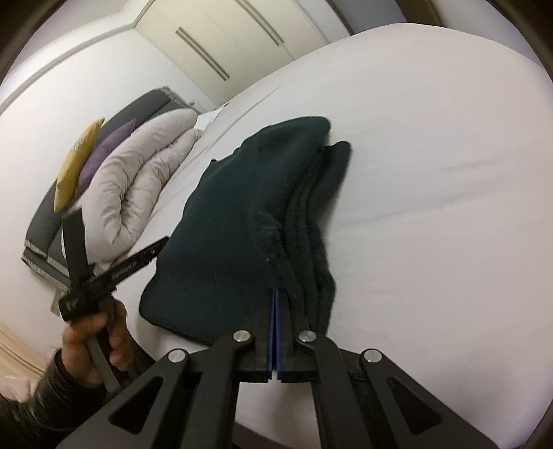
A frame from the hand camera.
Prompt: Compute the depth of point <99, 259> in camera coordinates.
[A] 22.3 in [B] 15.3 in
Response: A

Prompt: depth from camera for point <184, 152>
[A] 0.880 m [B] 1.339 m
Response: A

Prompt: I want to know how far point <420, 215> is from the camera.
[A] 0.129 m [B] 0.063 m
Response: A

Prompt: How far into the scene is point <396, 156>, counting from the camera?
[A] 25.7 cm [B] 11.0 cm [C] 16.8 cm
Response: C

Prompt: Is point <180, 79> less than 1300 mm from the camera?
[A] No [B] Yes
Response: A

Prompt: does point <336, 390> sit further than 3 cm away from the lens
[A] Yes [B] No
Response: A

